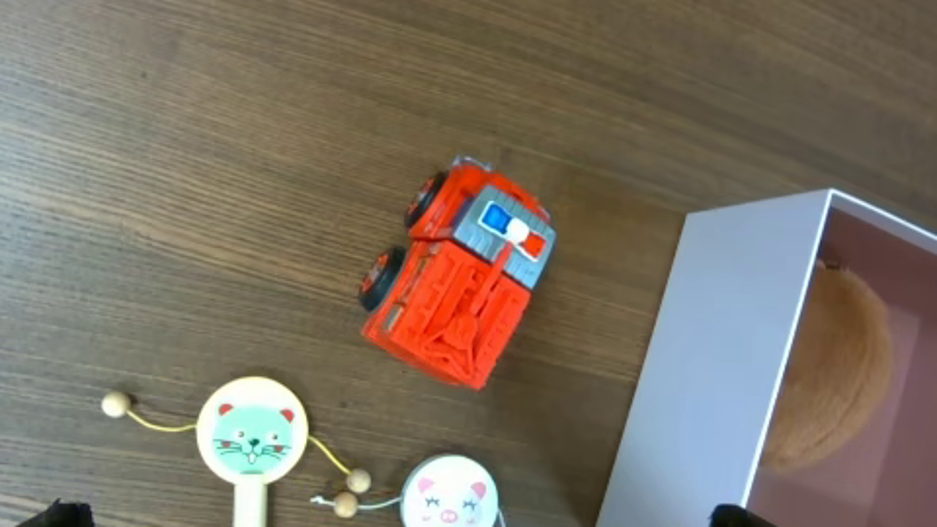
width (the red toy truck located at (444, 291)) (millimetres) = 55
front-most of the brown plush located at (838, 371), the red toy truck located at (444, 291) = red toy truck
